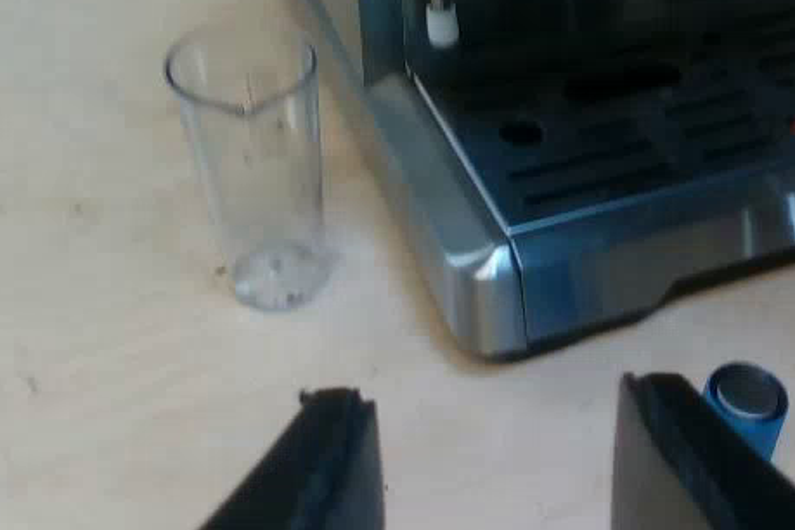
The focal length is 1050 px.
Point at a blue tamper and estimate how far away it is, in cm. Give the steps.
Pixel: (749, 402)
Edges: (718, 367), (780, 428)
Span in pixels = sqrt((780 - 718)^2 + (428 - 367)^2) = 87 px
Physical span: about 2.6 cm
Distance from the camera = focal length * physical span / span in pixels = 1050 * 2.6 / 87 = 31.4 cm
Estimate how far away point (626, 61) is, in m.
0.473
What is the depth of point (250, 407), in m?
0.401
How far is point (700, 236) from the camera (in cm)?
41.0
